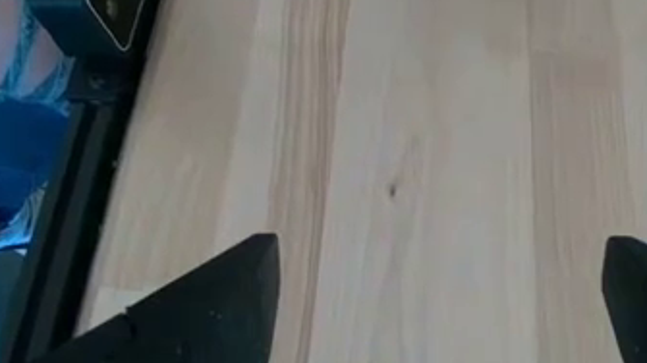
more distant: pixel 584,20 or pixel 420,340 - Pixel 584,20.
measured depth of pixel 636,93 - 299 millimeters.
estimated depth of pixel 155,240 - 287 millimeters.
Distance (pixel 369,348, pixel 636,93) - 182 millimeters.
